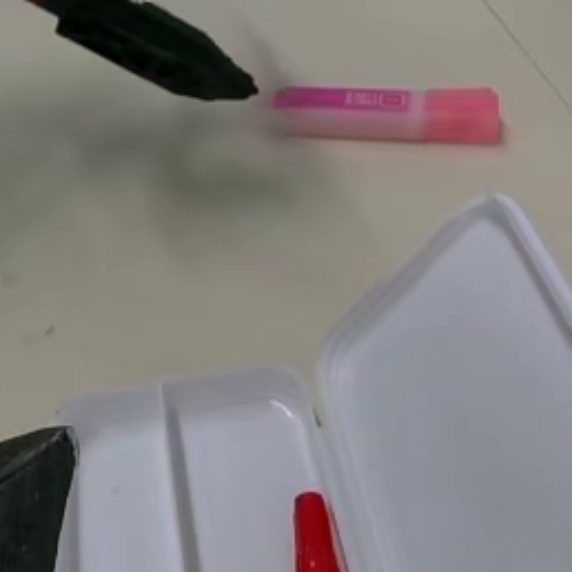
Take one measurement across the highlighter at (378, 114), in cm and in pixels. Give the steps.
Physical size ≈ 10.2 cm
Endpoints: (271, 113), (499, 116)
Size in pixels = √((499 − 271)² + (116 − 113)²) = 228 px
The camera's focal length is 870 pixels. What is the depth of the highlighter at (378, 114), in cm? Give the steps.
Distance = focal length × physical size / size in pixels = 870 × 10.2 / 228 = 38.9 cm
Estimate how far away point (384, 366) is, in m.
0.262
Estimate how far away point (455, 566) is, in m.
0.219
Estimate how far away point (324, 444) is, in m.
0.276
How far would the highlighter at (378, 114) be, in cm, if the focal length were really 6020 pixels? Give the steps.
Distance = focal length × physical size / size in pixels = 6020 × 10.2 / 228 = 269.3 cm
